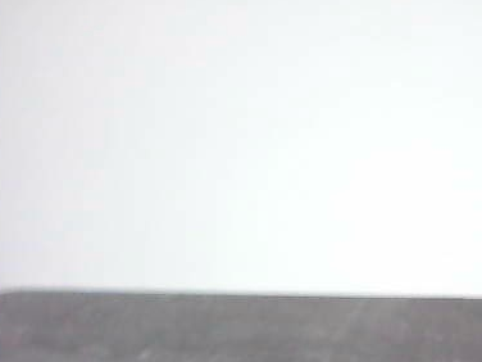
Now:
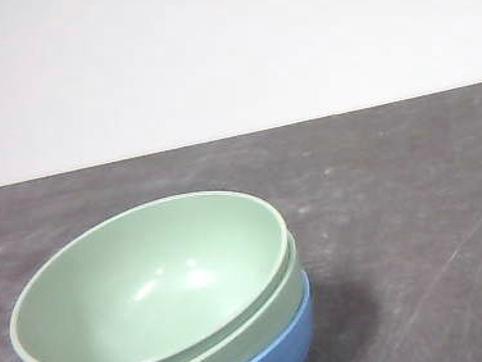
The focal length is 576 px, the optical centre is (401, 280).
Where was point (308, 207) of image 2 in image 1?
out of view
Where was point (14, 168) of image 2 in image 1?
[203, 282]
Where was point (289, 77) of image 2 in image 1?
[437, 263]
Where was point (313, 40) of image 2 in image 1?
[464, 240]
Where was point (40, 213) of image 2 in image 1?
[219, 334]
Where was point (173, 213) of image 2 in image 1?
out of view
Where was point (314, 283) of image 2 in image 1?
out of view
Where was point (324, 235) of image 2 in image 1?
out of view
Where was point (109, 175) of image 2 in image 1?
[275, 308]
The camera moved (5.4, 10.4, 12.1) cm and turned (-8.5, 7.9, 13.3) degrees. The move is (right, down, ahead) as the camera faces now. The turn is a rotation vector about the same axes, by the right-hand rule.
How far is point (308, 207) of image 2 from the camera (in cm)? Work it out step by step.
Same point in image 1: out of view, so can't triangulate
Depth ≈ 53.1 cm
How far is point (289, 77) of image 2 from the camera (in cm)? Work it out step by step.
Same point in image 1: (437, 263)
Lens distortion: small
With the camera's turn undone = (437, 263) rotated by (8.5, -7.9, -13.3) degrees = (343, 178)
Parallax in y = 178 − 77 = 101 px
Pixels from centre = 178 − 280 = -102 px
Depth = (focal length × move down − pixels from centre × move ahead) / parallax = (576 × 10.4 − (-102) × 12.1) / 101 = (5990.4 − (-1234.2)) / 101 = 7224.6 / 101 = 71.5 cm
